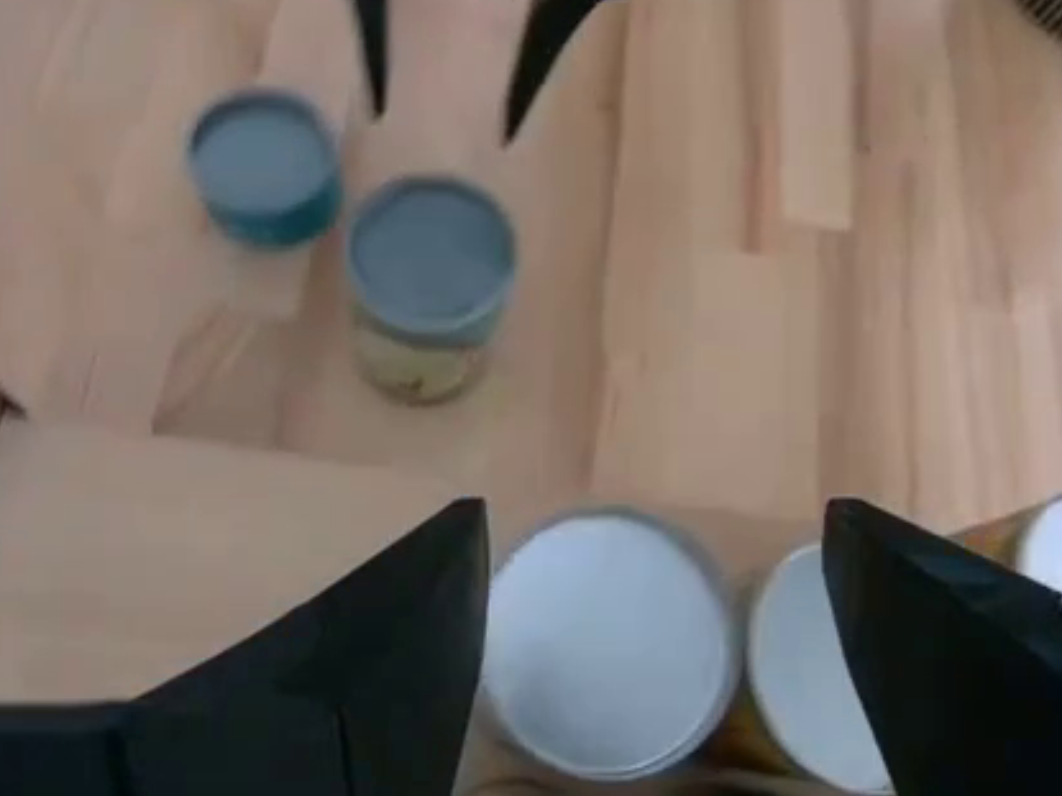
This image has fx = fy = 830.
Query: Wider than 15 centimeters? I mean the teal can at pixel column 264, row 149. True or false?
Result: False
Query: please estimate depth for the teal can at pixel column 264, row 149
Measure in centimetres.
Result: 36.7 centimeters
